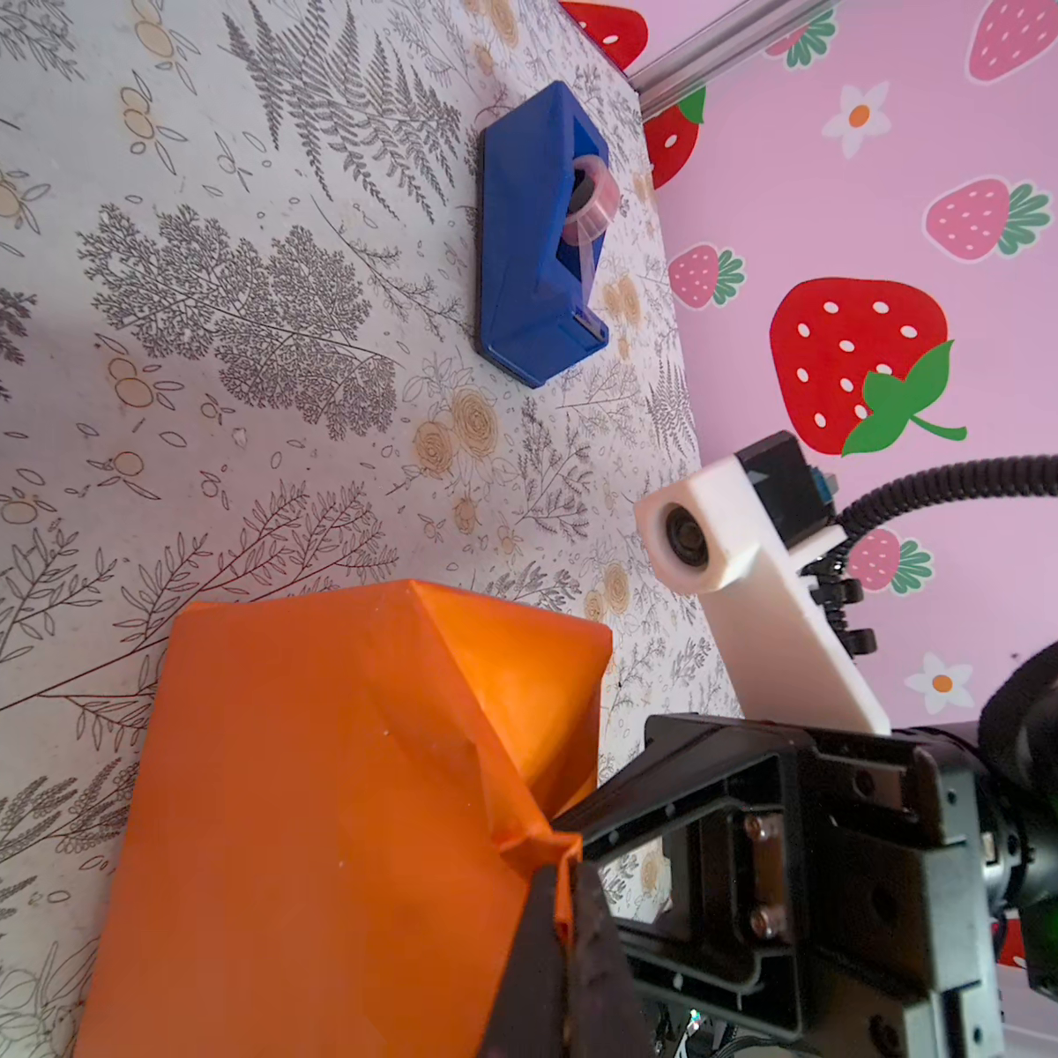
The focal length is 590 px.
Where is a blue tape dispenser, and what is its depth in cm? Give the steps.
Position in the image: (547, 185)
Edge pixels: (480, 232), (603, 235)
Apparent size = √((603 - 480)² + (235 - 232)²) = 123 px
Real size ≈ 7.7 cm
Depth = focal length · real size / apparent size = 590 · 7.7 / 123 = 36.9 cm
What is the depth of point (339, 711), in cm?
13.4
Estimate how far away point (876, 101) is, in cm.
59.2
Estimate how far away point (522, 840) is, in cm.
9.9
